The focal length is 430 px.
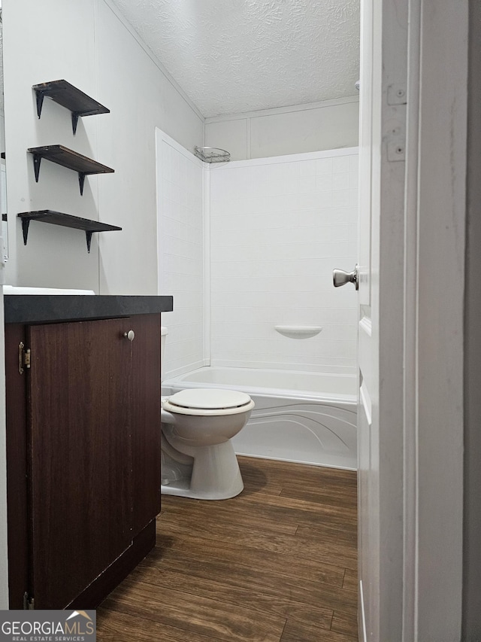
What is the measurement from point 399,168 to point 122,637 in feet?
4.47

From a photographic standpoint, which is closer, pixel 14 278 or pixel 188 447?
pixel 14 278

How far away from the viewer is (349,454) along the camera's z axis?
243 cm

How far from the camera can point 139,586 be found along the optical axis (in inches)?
55.2

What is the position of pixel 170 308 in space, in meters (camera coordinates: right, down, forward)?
(-0.27, -0.05, 1.66)

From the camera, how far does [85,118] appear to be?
6.70ft

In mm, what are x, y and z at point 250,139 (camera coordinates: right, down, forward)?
(81, -1447, 3396)

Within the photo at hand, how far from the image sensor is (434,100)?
390mm

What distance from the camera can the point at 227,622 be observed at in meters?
1.25

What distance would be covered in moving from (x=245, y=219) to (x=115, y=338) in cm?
231

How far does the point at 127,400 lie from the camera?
1.39m

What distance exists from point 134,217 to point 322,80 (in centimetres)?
165

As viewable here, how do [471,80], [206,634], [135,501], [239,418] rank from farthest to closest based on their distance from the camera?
[239,418] → [135,501] → [206,634] → [471,80]

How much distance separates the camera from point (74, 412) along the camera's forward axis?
1.13m

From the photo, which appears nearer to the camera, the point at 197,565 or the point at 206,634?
the point at 206,634

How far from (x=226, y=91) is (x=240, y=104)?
22 centimetres

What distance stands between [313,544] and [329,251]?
6.96 ft

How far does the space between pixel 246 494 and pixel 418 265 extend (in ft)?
6.38

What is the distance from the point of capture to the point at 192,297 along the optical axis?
3279 mm

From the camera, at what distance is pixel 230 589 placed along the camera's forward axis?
4.57ft

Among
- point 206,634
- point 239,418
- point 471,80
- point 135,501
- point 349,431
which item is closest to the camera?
point 471,80

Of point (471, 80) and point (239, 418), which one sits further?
point (239, 418)

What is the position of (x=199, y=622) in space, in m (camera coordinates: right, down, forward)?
(-0.12, 0.88, 1.24)
